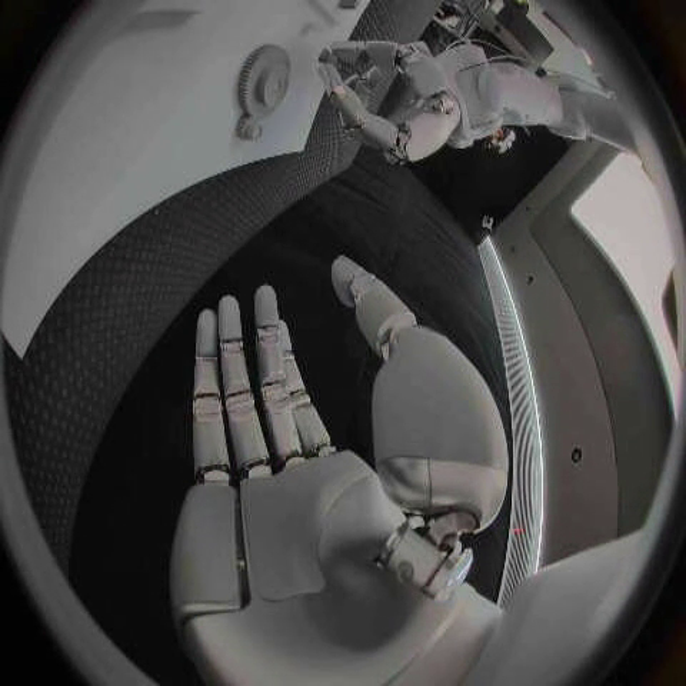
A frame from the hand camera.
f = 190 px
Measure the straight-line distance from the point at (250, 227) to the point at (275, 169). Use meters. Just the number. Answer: 0.09
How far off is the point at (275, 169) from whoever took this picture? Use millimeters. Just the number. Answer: 236
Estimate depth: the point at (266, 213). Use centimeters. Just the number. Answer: 30
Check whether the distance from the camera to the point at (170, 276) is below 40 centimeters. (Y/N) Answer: Y
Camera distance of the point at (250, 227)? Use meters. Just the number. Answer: 0.28
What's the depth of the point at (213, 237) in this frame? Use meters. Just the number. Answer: 0.20
